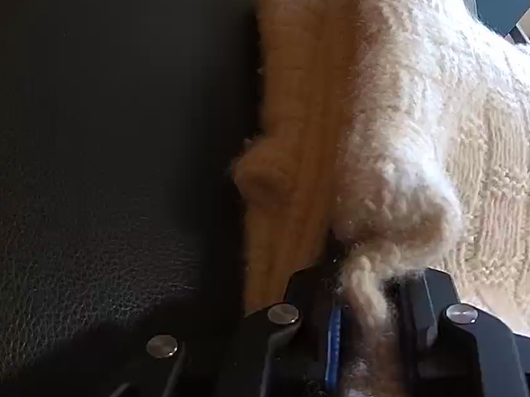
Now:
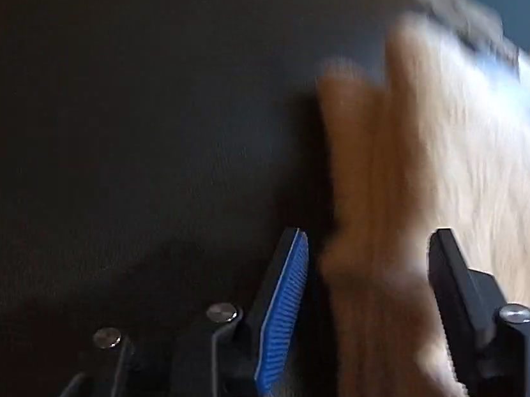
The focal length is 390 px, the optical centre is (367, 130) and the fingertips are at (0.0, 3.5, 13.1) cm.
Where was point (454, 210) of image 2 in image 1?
[417, 102]
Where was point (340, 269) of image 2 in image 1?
[259, 178]
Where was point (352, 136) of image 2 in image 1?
[290, 37]
